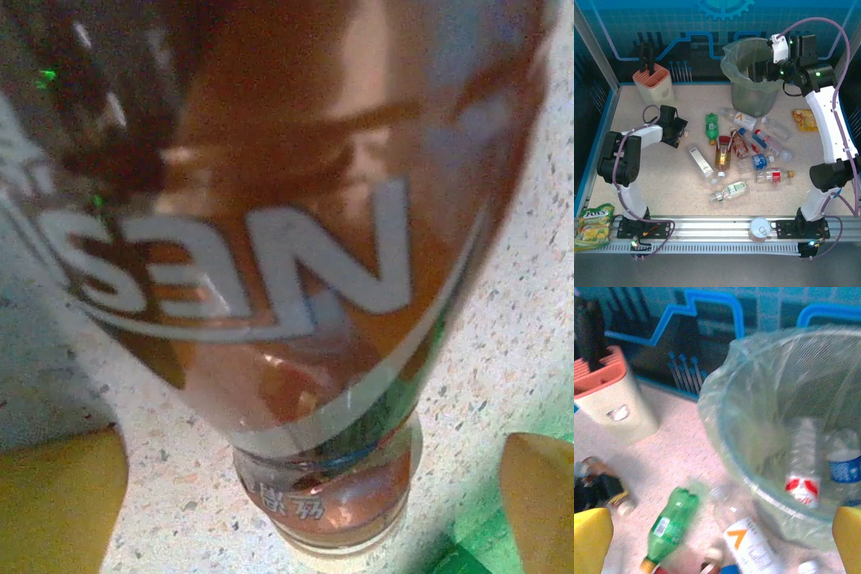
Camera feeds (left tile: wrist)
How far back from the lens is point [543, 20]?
11.0 cm
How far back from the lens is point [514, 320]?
15.1 cm
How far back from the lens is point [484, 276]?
13.4 cm
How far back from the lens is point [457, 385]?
14.7 cm
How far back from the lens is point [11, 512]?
6.3 cm
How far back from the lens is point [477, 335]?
14.3 cm
